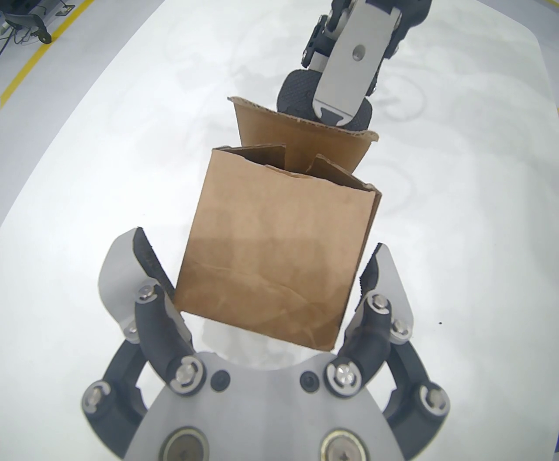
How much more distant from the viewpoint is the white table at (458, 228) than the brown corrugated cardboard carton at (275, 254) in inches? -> Something like 3.9 in.
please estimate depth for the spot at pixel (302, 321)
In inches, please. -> Its depth is about 3.7 in.
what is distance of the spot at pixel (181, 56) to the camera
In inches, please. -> The camera is 9.4 in from the spot at pixel (181, 56).
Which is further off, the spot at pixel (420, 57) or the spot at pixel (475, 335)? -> the spot at pixel (420, 57)
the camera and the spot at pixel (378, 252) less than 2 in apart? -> No.
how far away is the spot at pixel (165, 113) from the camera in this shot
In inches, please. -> 8.6 in.
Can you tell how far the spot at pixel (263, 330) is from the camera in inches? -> 3.7 in, roughly.
